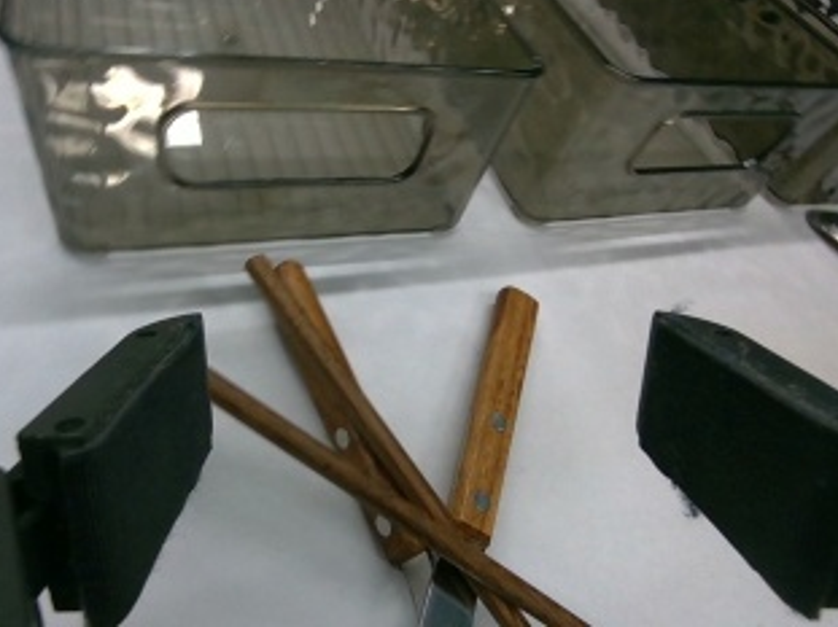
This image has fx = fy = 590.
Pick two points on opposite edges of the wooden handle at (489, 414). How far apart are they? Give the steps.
Physical span ~ 1.5 cm
Endpoints: (471, 411), (516, 420)
Span in the image = sqrt((516 - 471)**2 + (420 - 411)**2) = 46 px
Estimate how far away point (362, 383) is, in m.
0.192
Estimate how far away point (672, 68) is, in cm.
35.6
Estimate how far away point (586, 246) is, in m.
0.262
